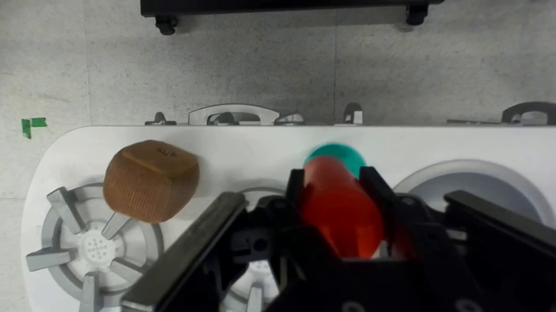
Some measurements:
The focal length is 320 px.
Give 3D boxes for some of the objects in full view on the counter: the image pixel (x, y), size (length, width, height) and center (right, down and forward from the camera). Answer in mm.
- brown wooden block: [150, 181], [63, 58, 73], [-104, 20, 285] mm

